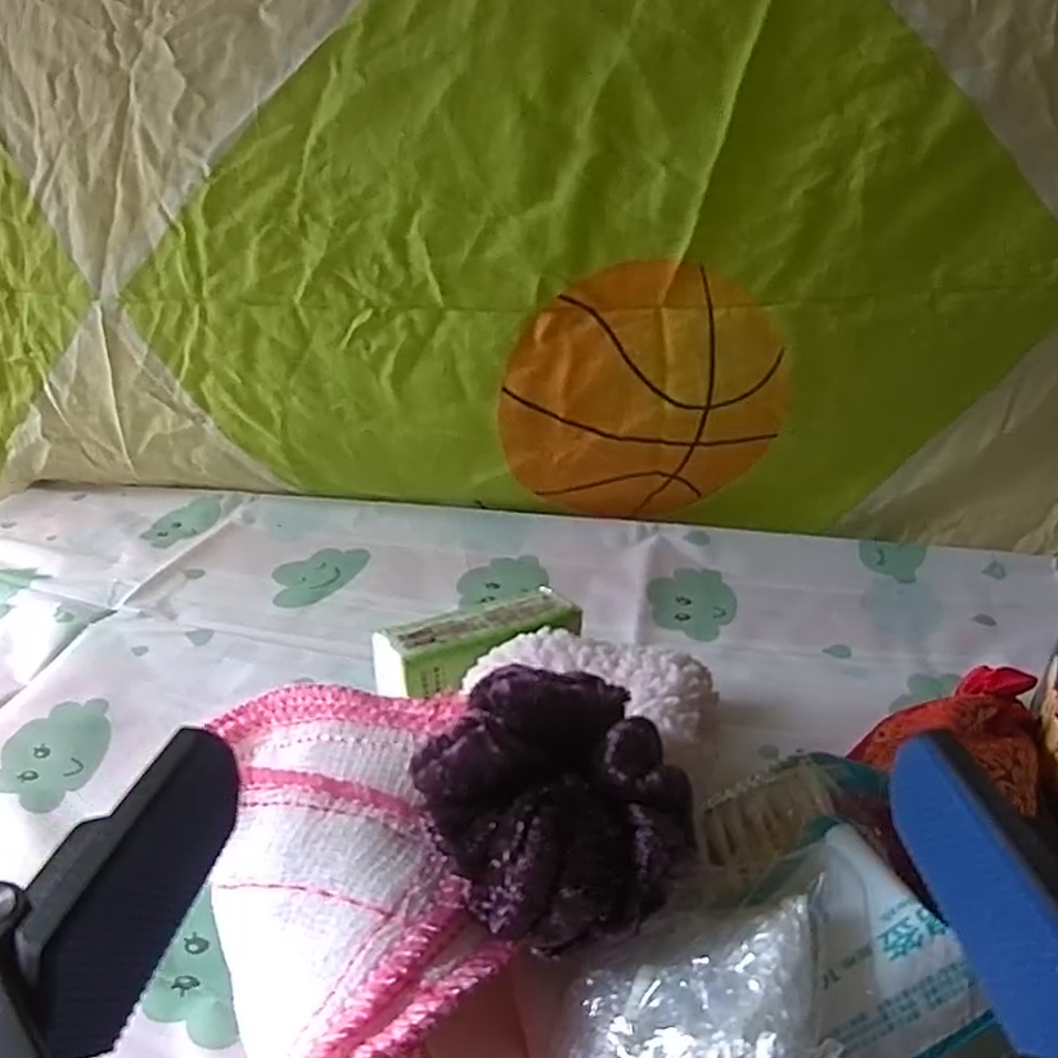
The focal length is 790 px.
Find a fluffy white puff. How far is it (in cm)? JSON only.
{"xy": [651, 667], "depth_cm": 21.4}
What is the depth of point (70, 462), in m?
0.468
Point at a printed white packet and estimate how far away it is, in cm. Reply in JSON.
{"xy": [894, 942], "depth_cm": 12.9}
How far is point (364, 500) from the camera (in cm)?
46.2
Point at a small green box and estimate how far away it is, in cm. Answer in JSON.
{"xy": [477, 636], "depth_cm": 24.6}
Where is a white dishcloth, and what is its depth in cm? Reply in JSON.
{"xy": [341, 918], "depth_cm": 13.9}
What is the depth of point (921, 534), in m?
0.430
